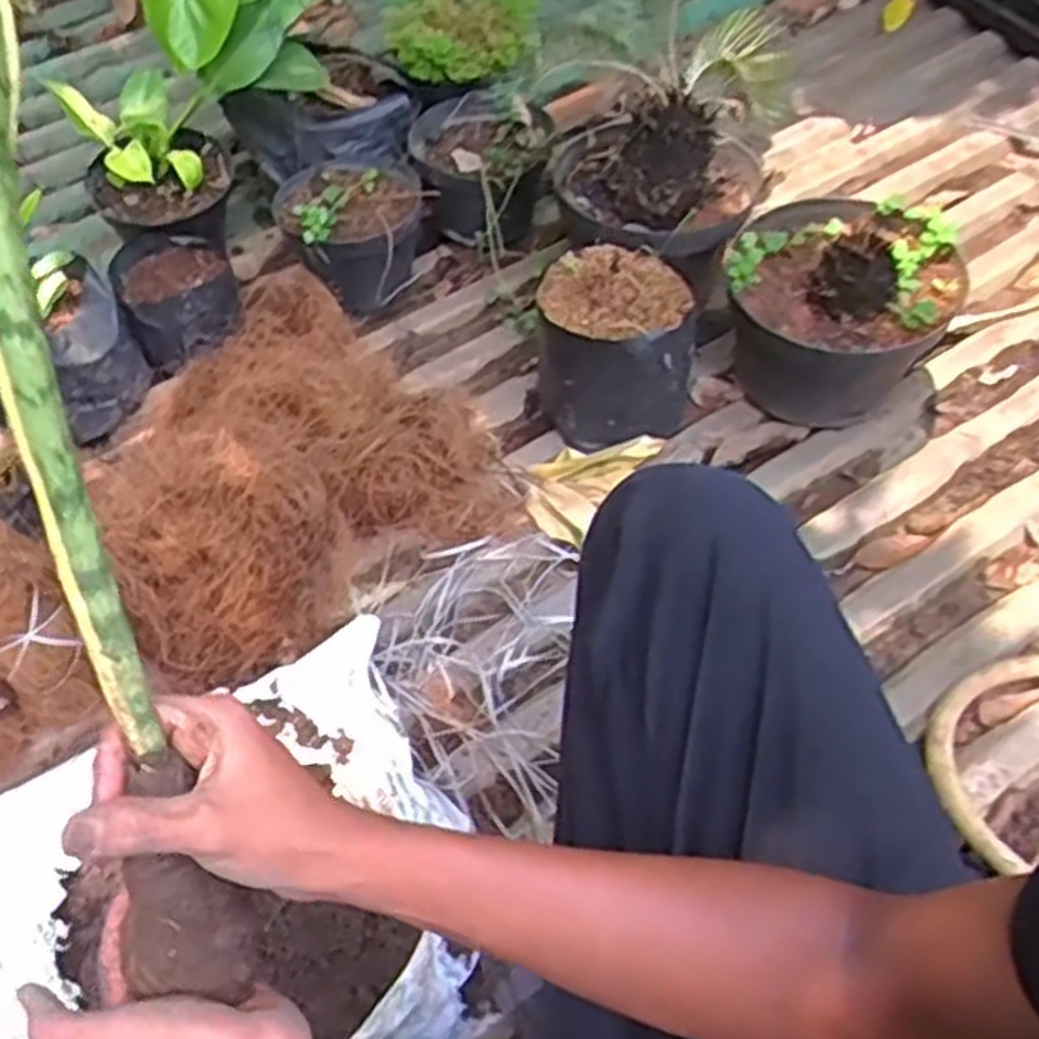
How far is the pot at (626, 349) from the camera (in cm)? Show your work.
Endpoints: (605, 244), (605, 448)
True size ≈ 21.5 cm
Size in pixels = 448 − 244 = 204 px
Focal length ≈ 1000 px
Distance from the camera = focal length × true size / size in pixels = 1000 × 21.5 / 204 = 105.4 cm
